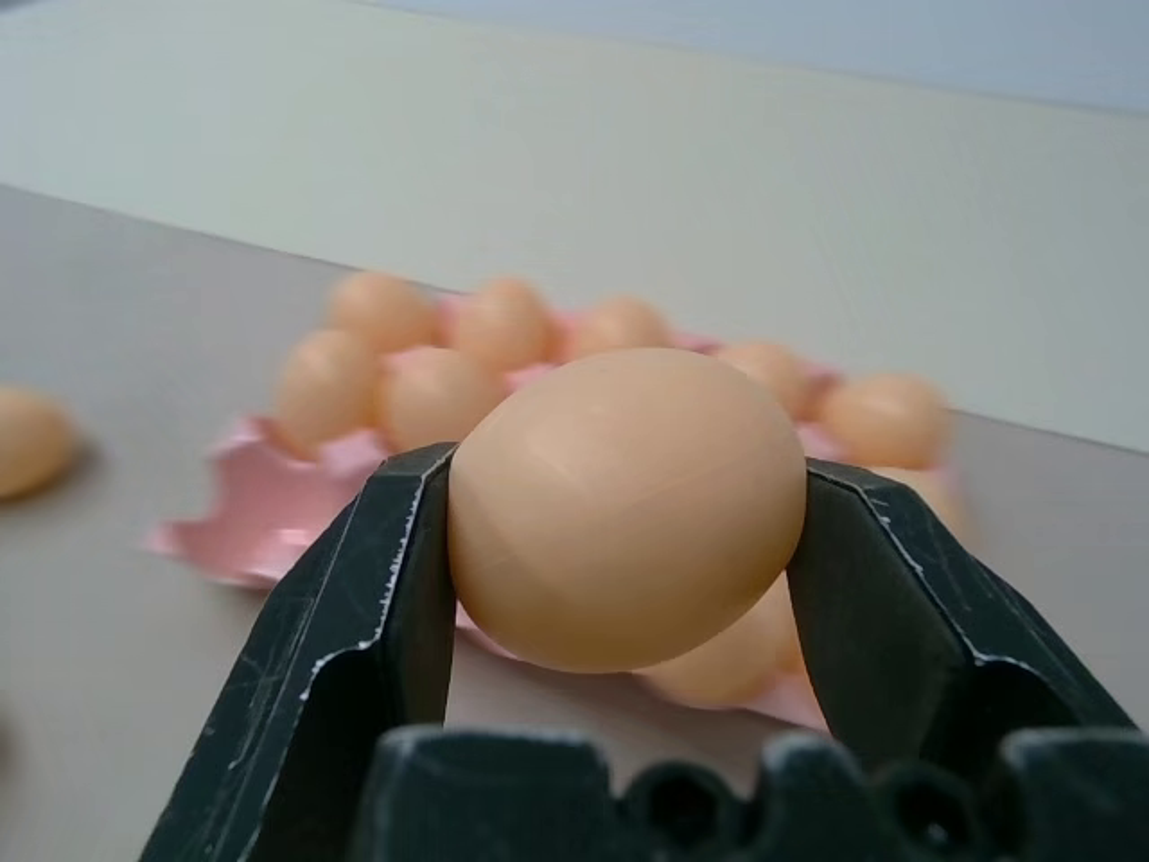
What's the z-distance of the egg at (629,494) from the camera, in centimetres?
7.9 cm.
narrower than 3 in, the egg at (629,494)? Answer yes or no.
Yes.
